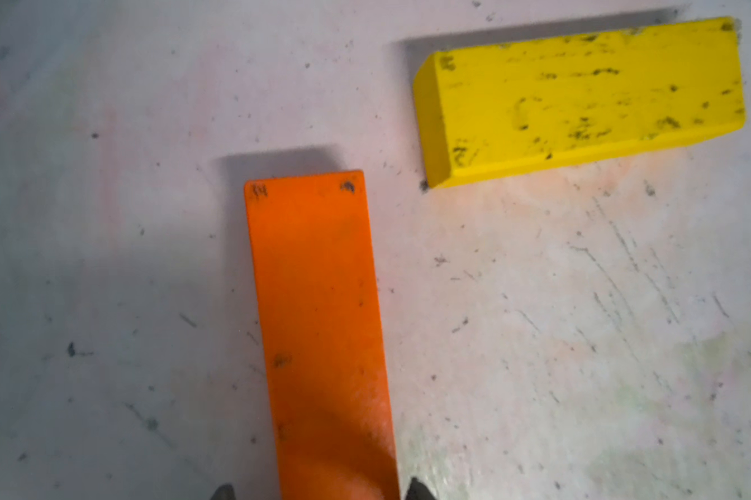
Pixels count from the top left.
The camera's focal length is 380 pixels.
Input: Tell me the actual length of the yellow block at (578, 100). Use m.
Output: 0.089 m
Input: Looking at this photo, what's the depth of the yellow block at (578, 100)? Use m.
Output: 0.094 m
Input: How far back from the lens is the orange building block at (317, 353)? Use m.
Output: 0.084 m
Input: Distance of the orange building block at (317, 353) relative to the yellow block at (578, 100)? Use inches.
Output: 3.5 in
